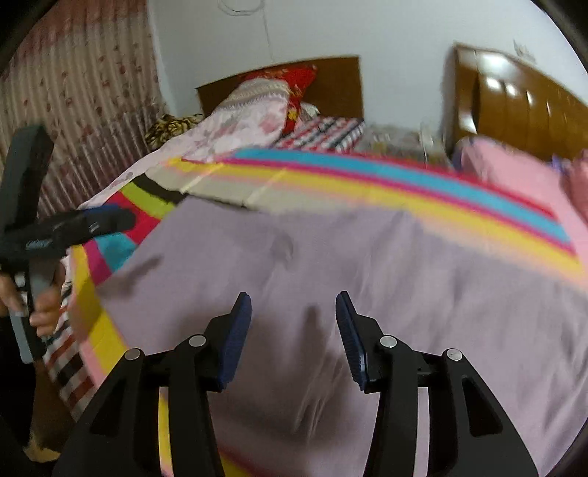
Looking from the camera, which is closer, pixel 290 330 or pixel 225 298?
pixel 290 330

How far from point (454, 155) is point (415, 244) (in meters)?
1.141

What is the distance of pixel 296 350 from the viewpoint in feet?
0.533

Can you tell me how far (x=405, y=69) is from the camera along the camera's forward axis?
37.80 inches

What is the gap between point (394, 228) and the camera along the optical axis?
247mm

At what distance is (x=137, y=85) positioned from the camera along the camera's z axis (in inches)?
55.37

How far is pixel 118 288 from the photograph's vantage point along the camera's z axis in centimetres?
21.1

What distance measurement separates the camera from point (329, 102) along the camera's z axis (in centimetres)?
131.4

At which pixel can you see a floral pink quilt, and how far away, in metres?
(235, 128), 1.105 metres

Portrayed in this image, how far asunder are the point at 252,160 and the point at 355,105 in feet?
3.821

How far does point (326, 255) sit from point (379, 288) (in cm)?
6.6

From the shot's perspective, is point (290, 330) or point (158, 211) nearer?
point (290, 330)

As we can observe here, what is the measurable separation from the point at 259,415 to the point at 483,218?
37.2 centimetres

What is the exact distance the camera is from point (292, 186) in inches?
14.43

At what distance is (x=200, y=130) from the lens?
130.3cm

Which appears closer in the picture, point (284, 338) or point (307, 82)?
point (284, 338)

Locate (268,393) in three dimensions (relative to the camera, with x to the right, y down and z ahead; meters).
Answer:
(-0.020, 0.110, 0.139)

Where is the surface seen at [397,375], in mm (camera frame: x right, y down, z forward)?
(31, 40, 56)
